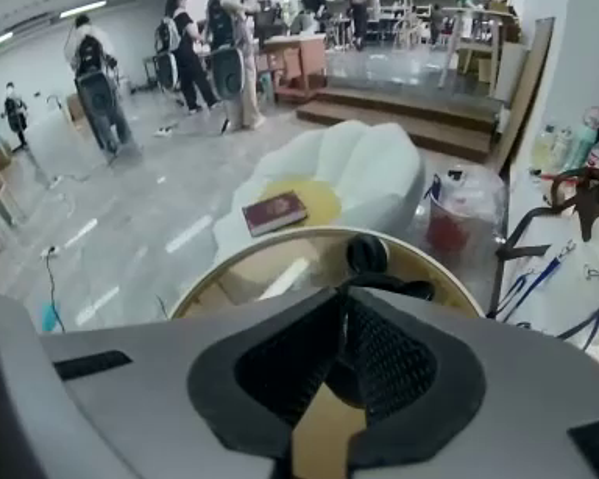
(1) Please estimate how far the spot at pixel <289, 152> lies from the spot at pixel <429, 175>. Report lengths in cm. Roughly is fine.
Solution: about 90 cm
(2) camera to the spot at pixel <289, 152> distance pls
Report lengths in cm. Roughly is fine.
Solution: about 117 cm
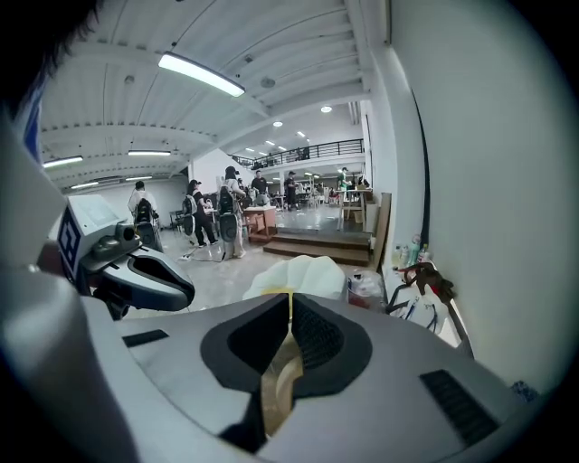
(3) Please estimate how far the spot at pixel <217, 232> lies from the spot at pixel <373, 194>. Report lengths in cm. Roughly is fine.
Solution: about 418 cm
(4) camera to the spot at pixel <360, 239> distance pls
Report lengths in cm. Roughly is fine.
Solution: about 219 cm
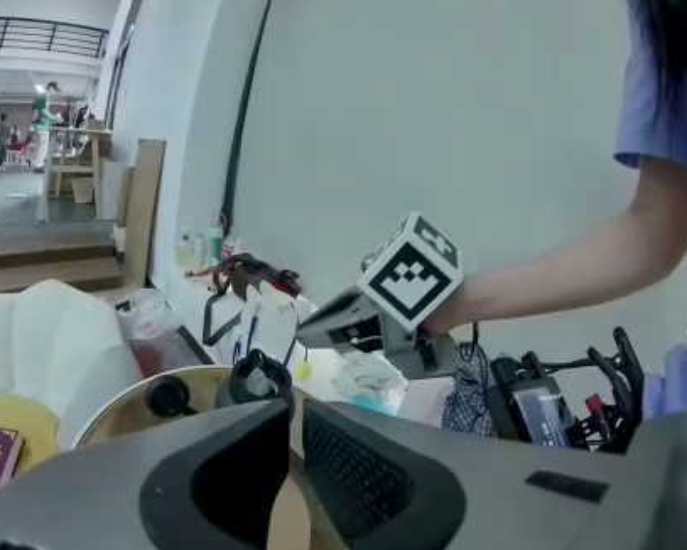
(5) Please estimate how far the spot at pixel <351, 179> lies from the spot at pixel <426, 194>. Report lengths in cm. Roughly is fine.
Solution: about 25 cm
(6) camera to the spot at pixel <351, 179> distance pls
Report lengths in cm. Roughly is fine.
Solution: about 80 cm
